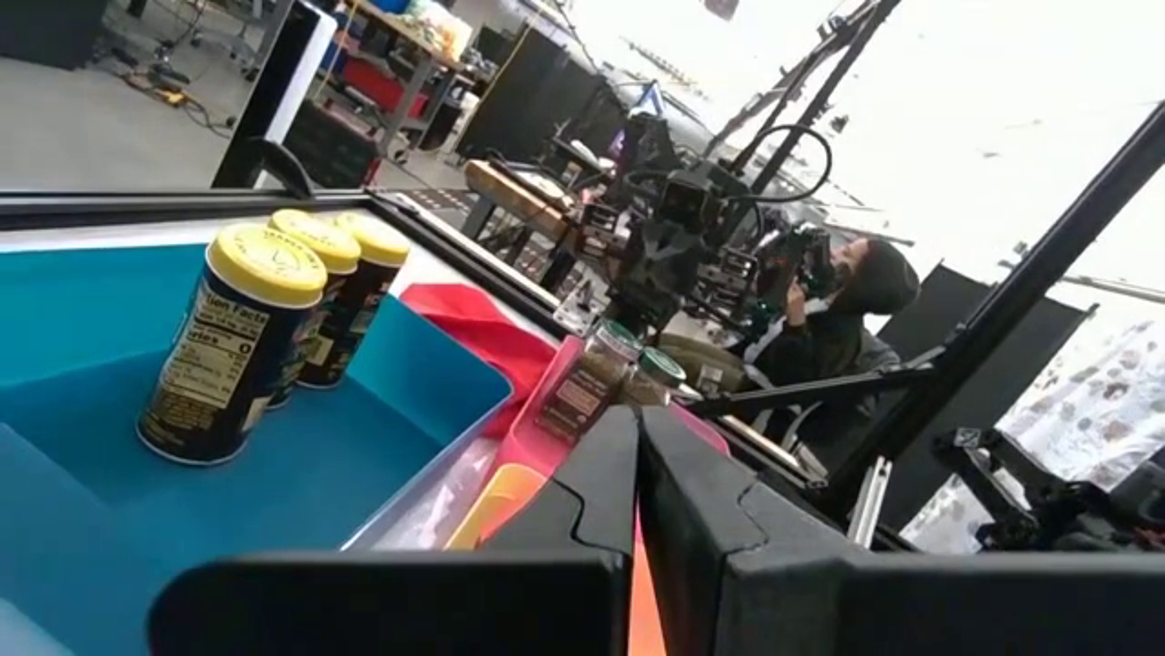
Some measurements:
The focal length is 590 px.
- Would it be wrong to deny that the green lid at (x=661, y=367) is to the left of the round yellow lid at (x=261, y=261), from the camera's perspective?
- no
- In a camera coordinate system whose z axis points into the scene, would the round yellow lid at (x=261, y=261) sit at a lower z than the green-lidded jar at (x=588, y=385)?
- yes
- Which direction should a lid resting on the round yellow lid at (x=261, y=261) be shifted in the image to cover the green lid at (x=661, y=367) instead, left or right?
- right
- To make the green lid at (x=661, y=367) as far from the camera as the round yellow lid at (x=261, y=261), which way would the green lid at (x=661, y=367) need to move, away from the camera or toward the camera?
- toward the camera
